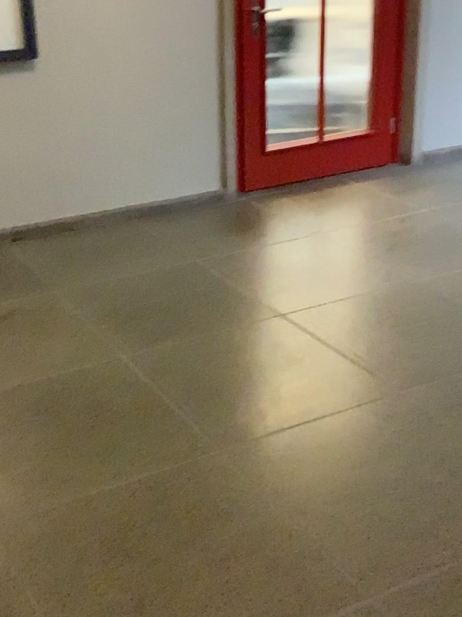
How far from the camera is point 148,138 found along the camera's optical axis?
4.57 m

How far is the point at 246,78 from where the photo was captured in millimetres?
4709

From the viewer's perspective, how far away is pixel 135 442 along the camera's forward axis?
2753mm

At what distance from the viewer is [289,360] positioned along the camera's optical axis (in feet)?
10.6

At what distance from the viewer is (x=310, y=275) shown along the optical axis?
3908 mm

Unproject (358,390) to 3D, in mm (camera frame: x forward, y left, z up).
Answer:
(3021, -411, -264)

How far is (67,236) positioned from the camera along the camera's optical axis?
4.35 m

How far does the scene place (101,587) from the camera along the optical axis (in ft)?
7.14

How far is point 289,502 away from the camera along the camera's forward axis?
8.14 feet

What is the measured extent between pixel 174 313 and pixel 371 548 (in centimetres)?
150

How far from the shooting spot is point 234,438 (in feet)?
9.11

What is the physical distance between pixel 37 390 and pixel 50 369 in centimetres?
15

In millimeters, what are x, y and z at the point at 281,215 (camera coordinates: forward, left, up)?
(4655, -258, 476)

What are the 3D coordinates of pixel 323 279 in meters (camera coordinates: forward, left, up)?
(3.86, -0.39, 0.12)

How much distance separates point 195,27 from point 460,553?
10.0ft
